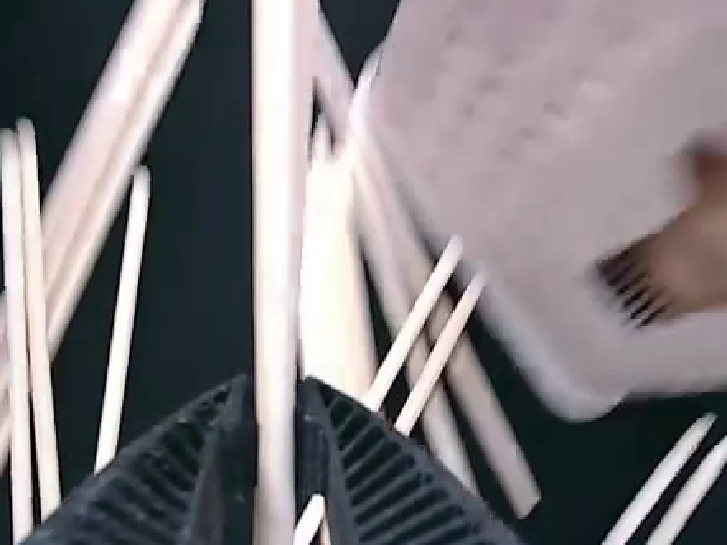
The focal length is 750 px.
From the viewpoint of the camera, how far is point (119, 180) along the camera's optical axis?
245 mm

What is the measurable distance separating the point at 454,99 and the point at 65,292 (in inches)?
5.23

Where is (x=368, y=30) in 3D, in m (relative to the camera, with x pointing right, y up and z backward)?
(0.002, 0.086, -0.272)

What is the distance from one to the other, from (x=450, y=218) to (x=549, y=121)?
0.244 ft

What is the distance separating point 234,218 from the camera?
24.8cm

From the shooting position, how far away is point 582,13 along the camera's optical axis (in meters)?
0.154

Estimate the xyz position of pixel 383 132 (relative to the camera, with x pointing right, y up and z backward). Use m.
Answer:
(0.007, 0.047, -0.256)

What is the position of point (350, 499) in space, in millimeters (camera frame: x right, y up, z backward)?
(-2, -31, -102)

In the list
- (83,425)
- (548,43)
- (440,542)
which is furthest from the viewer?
(83,425)

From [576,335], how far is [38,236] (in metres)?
0.175

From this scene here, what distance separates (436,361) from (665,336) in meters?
0.073

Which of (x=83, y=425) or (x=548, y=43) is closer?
(x=548, y=43)

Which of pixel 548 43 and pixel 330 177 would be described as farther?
pixel 330 177

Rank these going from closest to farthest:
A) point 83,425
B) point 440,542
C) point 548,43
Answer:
point 440,542 → point 548,43 → point 83,425

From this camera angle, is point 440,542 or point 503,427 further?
point 503,427

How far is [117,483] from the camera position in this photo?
0.099 metres

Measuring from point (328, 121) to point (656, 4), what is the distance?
138 millimetres

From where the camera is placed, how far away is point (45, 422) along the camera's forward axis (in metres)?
0.223

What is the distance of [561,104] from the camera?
0.176m

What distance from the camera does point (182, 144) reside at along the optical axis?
251mm

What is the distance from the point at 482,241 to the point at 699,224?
0.088m

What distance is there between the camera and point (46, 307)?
23.0 centimetres

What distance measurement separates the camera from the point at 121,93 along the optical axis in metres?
0.252
